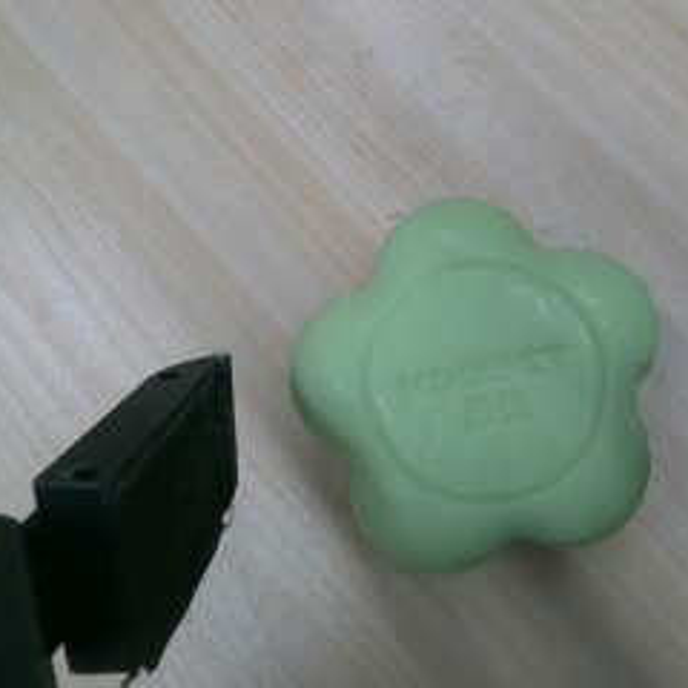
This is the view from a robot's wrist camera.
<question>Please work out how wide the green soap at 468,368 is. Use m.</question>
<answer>0.058 metres</answer>
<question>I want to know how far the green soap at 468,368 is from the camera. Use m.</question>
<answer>0.102 metres</answer>
